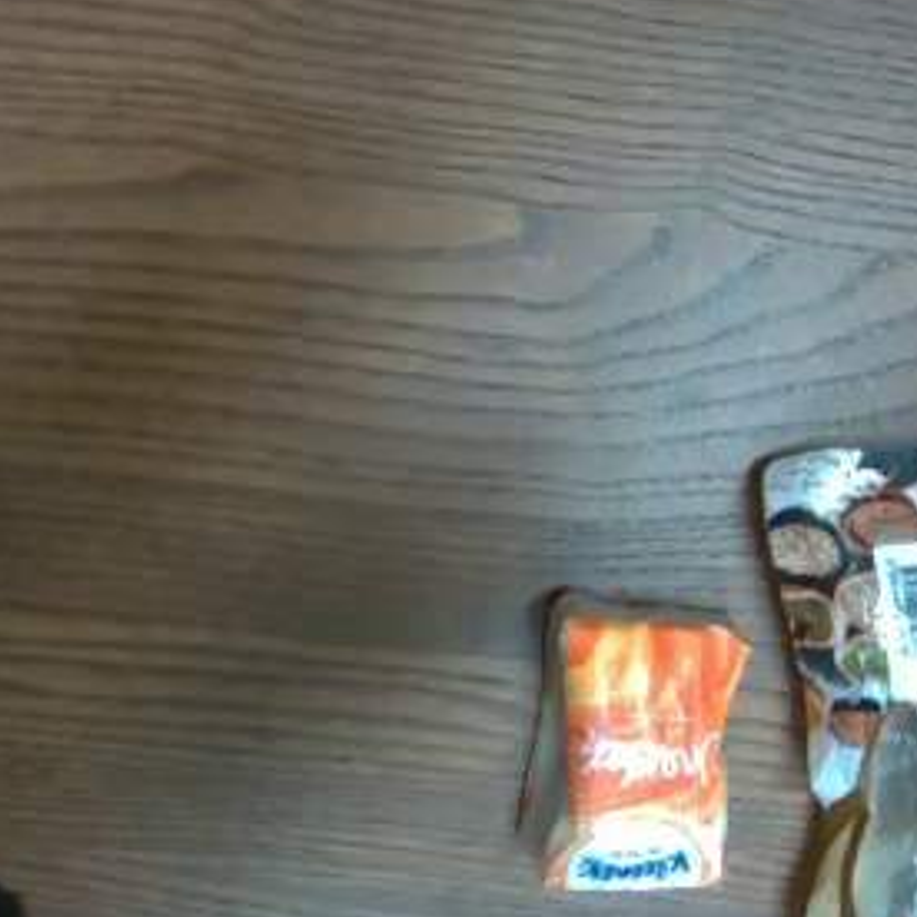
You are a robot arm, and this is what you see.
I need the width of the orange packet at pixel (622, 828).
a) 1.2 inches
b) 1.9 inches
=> b)
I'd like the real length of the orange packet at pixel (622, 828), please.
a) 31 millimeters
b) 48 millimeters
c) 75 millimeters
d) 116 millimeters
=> c)
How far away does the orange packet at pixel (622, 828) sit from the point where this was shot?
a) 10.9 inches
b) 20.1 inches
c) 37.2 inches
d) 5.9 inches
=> a)
